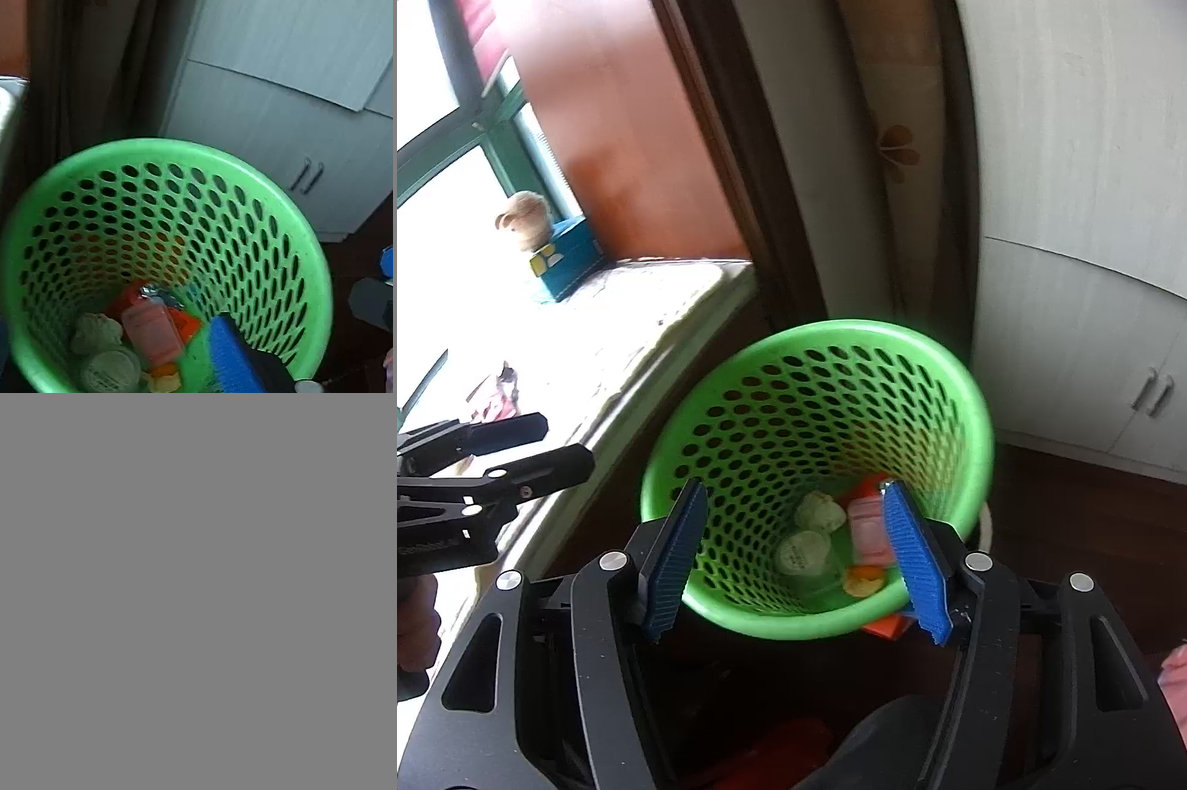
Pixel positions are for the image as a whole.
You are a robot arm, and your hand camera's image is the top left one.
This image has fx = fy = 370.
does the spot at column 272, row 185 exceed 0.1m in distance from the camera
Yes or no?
yes
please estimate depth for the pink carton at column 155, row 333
The camera is 0.433m from the pink carton at column 155, row 333.
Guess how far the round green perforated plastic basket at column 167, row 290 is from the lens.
0.491m.
